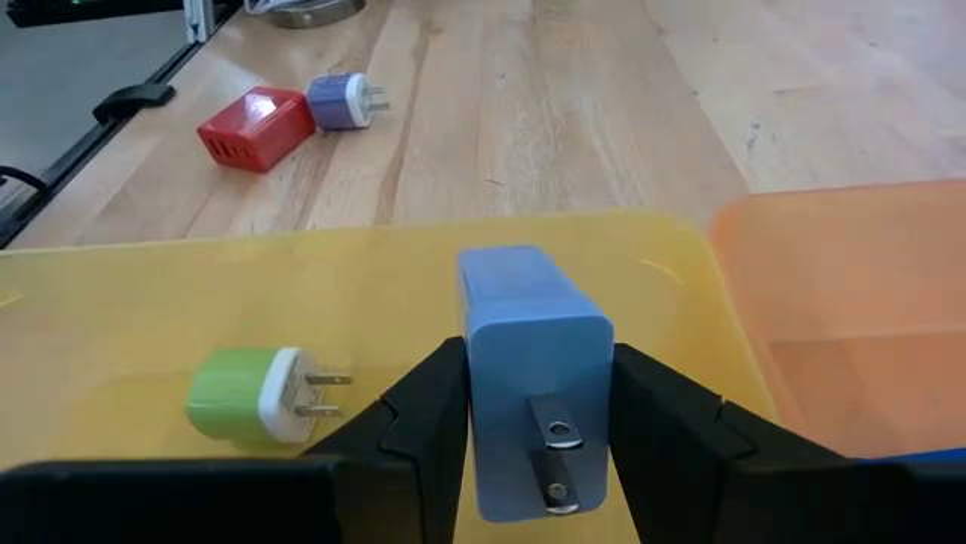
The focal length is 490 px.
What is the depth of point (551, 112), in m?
0.32
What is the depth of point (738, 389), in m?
0.11
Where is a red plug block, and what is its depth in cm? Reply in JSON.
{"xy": [263, 126], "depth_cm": 29.4}
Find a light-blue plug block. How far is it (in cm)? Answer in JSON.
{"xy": [538, 327], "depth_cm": 8.9}
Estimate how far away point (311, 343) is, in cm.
19.1
